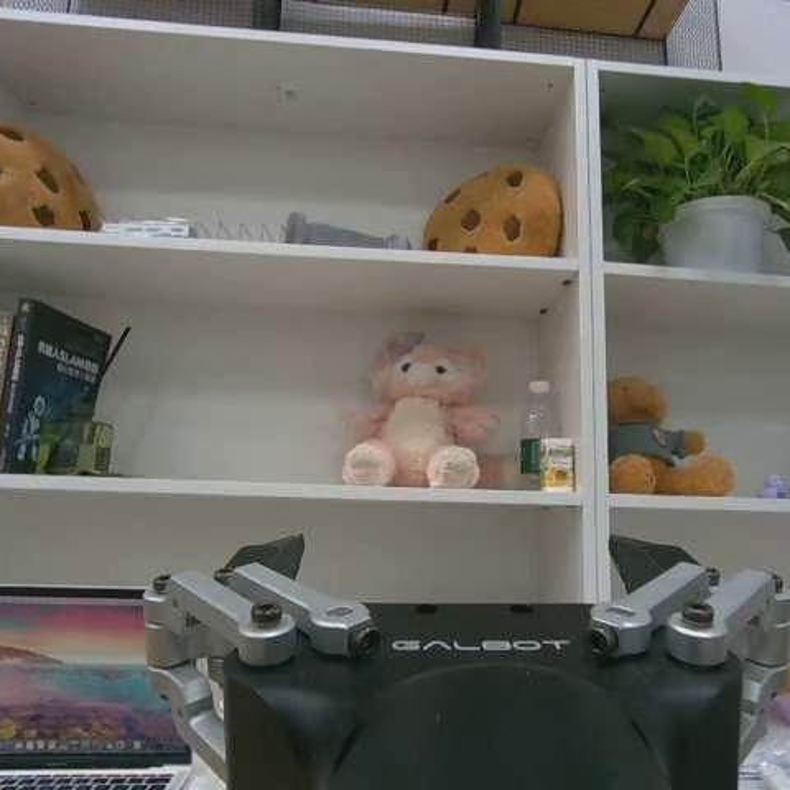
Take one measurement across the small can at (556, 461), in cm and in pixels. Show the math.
True span ≈ 7.6 cm
Opposite edges: (556, 438), (558, 490)
Span in pixels = √((558 − 556)² + (490 − 438)²) = 52 px
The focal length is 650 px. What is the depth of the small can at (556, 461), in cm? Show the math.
Distance = focal length × true span ÷ span in pixels = 650 × 7.6 ÷ 52 = 95.0 cm
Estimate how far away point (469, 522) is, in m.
1.112
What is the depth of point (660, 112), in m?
1.102
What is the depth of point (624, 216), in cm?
109.3
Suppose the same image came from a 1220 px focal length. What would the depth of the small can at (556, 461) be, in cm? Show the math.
Distance = focal length × true span ÷ span in pixels = 1220 × 7.6 ÷ 52 = 178.3 cm
